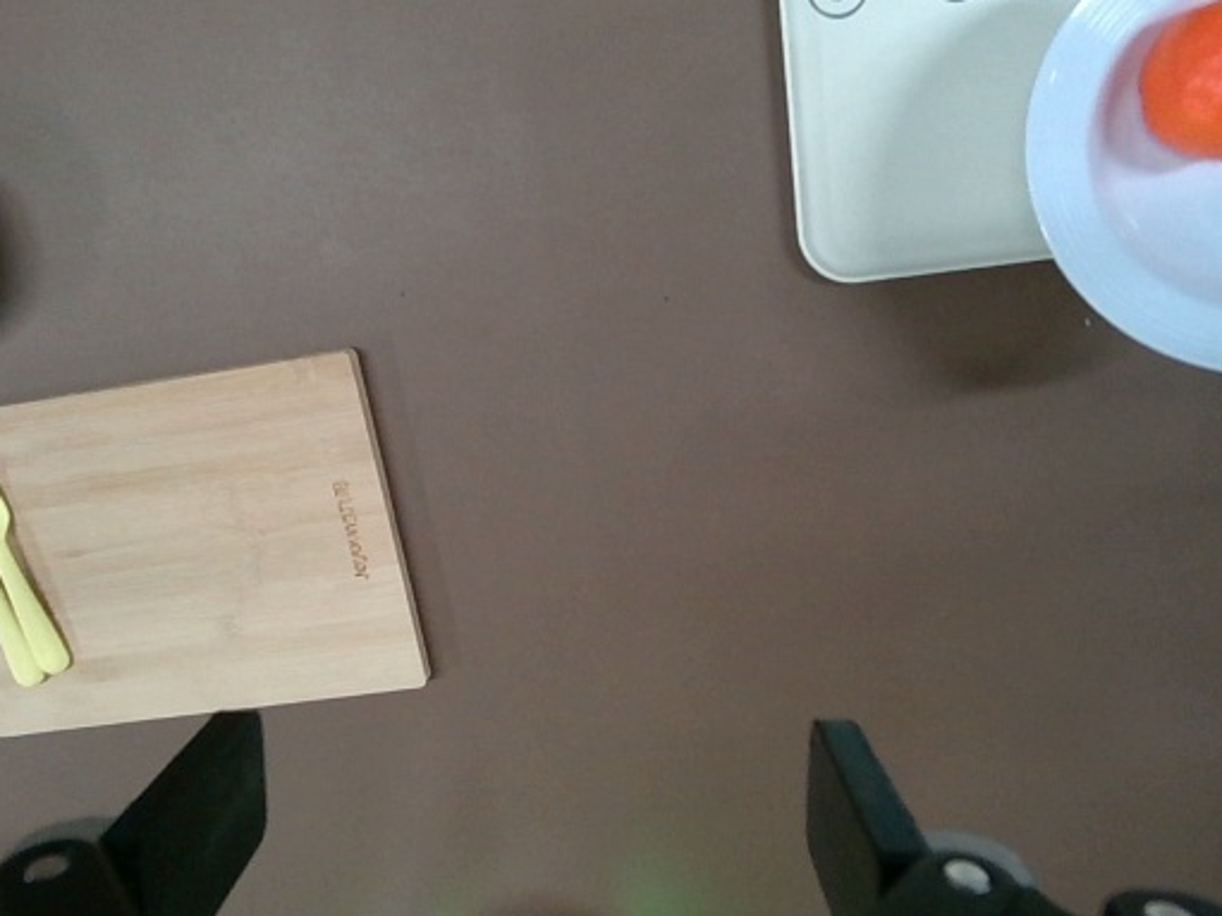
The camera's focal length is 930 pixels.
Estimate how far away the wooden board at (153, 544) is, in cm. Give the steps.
Actual span ≈ 23.7 cm
Edges: (128, 389), (181, 715)
Span in pixels = √((181 - 128)² + (715 - 389)²) = 330 px
Distance from the camera = focal length × actual span / span in pixels = 930 × 23.7 / 330 = 66.8 cm
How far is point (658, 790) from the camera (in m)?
0.671
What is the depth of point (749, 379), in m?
0.595
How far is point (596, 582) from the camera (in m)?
0.634
